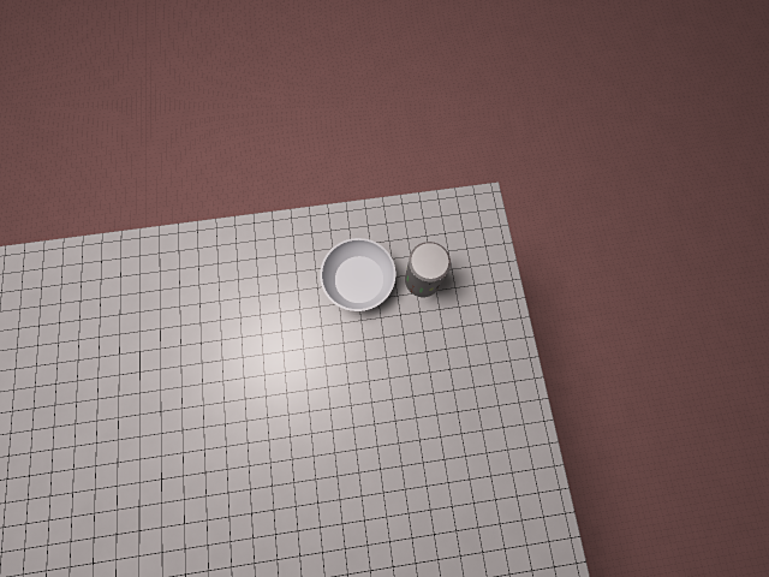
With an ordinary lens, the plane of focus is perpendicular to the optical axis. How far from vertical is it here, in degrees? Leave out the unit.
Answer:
76
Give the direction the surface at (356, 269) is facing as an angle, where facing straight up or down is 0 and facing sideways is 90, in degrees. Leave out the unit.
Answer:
0
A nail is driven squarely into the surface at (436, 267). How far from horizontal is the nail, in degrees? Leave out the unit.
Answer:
90
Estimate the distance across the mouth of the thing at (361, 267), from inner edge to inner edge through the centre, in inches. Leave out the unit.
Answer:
4.9
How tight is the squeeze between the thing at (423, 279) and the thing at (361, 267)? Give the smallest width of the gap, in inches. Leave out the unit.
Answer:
0.7
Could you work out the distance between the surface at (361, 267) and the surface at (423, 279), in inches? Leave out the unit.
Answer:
6.3
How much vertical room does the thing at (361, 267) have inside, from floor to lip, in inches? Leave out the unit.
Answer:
1.5
